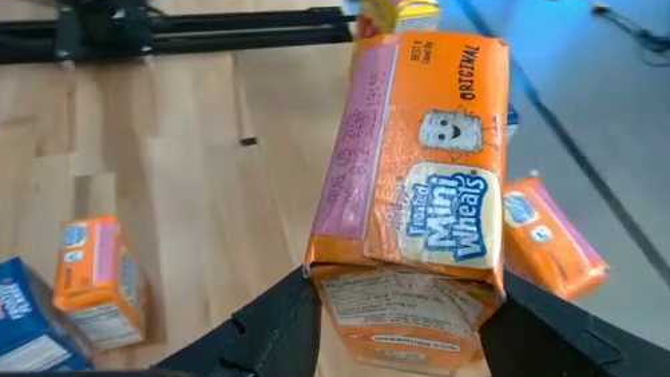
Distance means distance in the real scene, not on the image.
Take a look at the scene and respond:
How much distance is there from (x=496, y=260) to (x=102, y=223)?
361 millimetres

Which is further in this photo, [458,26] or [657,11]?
[657,11]

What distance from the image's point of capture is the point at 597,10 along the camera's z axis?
9.090ft

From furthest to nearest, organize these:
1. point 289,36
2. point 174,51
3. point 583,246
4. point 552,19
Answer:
point 552,19 > point 289,36 > point 174,51 > point 583,246

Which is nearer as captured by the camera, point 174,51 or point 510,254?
point 510,254

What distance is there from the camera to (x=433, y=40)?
0.369ft

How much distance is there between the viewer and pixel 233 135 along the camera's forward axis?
0.61m

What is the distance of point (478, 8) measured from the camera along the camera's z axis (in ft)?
8.50

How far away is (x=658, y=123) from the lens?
2135mm

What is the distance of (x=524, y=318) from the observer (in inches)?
2.94

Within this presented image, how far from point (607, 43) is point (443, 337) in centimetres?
306.3

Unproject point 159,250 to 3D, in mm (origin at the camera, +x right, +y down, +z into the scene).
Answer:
(-195, 70, 494)

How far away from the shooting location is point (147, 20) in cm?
68.5

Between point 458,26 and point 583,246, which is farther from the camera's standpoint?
point 458,26

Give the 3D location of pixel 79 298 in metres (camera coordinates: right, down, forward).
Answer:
(-0.191, 0.083, 0.333)

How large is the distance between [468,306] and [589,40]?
3.01 meters

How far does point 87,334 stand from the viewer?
378 mm

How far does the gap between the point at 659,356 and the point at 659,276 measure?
1949 mm

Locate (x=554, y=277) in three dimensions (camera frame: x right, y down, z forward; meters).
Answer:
(0.114, 0.046, 0.216)

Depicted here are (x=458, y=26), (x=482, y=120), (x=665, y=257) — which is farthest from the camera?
(x=458, y=26)

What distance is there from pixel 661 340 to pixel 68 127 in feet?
5.87

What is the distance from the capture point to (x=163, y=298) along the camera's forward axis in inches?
18.14

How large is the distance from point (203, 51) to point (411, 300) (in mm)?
696
